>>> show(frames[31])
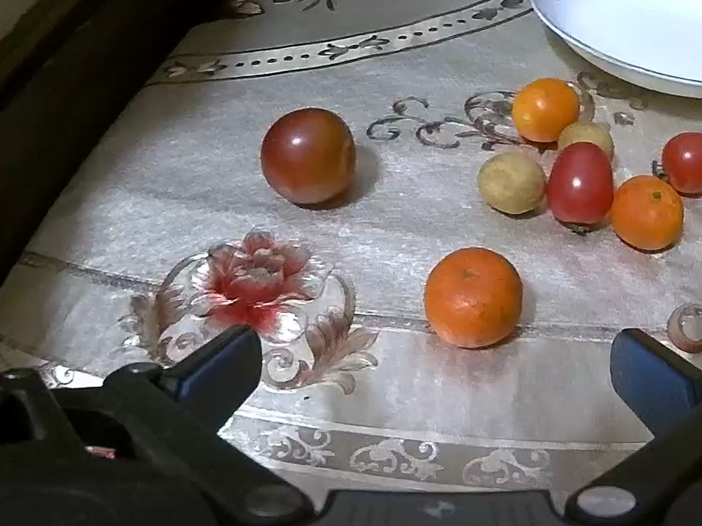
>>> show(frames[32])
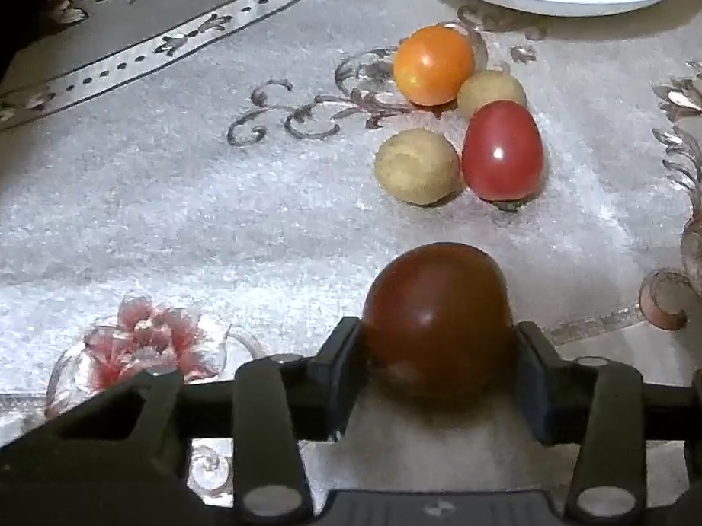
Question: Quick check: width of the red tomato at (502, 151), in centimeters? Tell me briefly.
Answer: 2.8 cm or so.

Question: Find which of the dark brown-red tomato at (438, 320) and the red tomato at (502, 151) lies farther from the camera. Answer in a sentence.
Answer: My answer is the red tomato.

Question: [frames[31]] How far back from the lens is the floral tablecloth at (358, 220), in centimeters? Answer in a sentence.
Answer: It's about 24.1 cm away.

